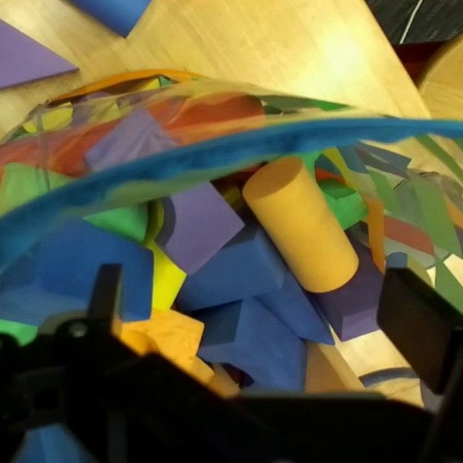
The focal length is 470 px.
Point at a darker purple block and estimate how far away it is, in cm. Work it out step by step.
Pixel: (353, 316)
Endpoints: (333, 327), (375, 265)
Size in the image = √((375 - 333)² + (327 - 265)²) = 75 px
Physical size ≈ 4.8 cm
Depth = focal length · physical size / size in the image = 470 · 4.8 / 75 = 30.1 cm
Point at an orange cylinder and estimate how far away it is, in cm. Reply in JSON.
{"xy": [301, 225], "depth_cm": 25.6}
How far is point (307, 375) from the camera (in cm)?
31.3
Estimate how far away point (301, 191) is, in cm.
24.9
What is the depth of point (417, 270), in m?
0.275
